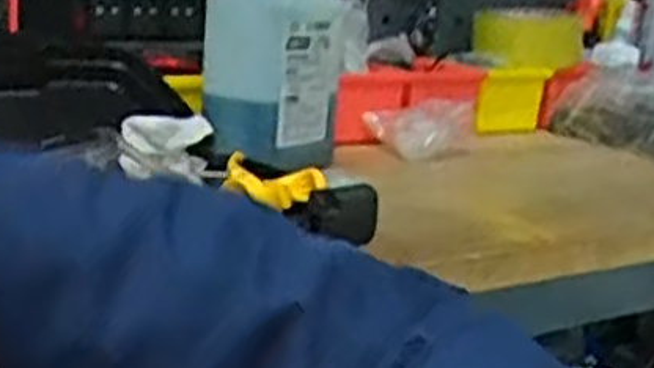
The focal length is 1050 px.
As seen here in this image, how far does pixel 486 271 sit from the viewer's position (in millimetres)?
725

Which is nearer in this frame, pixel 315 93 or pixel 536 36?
pixel 315 93

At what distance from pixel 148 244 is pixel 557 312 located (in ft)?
2.038

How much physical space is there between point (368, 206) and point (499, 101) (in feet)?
2.109

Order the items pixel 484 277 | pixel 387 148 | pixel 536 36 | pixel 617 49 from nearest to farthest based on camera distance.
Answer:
pixel 484 277, pixel 387 148, pixel 536 36, pixel 617 49

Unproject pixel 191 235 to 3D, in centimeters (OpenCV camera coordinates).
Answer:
(-4.5, 1.7, 34.8)

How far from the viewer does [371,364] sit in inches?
13.90

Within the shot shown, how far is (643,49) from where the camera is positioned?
1.311 metres

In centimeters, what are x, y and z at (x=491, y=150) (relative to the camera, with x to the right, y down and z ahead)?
(15.1, -3.1, 99.7)

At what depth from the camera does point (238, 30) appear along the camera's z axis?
83.2 centimetres

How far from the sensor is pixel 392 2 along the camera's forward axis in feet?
3.810

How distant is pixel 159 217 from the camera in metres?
0.343

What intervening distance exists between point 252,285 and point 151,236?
0.122 ft

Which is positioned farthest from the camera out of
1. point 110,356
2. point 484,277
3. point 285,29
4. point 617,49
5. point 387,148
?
point 617,49

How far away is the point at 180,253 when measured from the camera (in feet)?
1.129

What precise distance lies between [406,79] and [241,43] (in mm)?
279

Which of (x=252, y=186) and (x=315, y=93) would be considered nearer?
(x=252, y=186)

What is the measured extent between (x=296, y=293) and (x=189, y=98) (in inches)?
20.49

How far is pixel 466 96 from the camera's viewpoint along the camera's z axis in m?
1.085

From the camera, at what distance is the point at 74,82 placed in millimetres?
856

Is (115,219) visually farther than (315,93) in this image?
No

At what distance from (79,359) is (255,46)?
51.9 centimetres

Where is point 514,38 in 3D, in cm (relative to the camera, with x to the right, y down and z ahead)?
(19.6, -15.3, 113.3)
